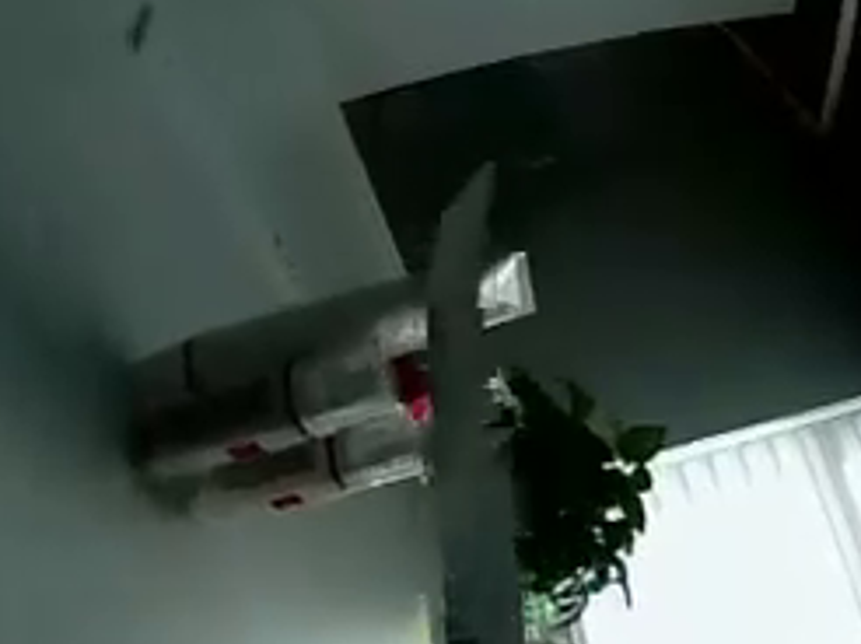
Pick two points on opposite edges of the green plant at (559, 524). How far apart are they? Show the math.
Physical span ≈ 40.5 cm
Edge pixels: (539, 623), (587, 394)
Span in the image = √((587 - 539)² + (623 - 394)²) = 234 px
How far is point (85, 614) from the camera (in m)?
0.233
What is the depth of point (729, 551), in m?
2.522
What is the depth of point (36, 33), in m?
0.259
